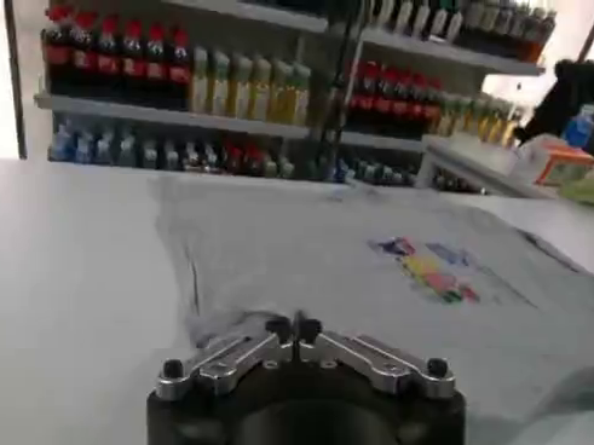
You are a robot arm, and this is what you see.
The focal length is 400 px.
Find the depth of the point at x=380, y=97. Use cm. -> 153.2 centimetres.
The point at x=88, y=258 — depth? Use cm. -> 37.7 centimetres.
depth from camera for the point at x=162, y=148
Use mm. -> 1440 millimetres.
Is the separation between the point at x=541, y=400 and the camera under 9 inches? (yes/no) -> No.
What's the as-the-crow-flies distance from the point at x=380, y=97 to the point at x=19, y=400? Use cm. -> 150.5 centimetres.
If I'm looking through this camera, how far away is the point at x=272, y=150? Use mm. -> 1639 millimetres.
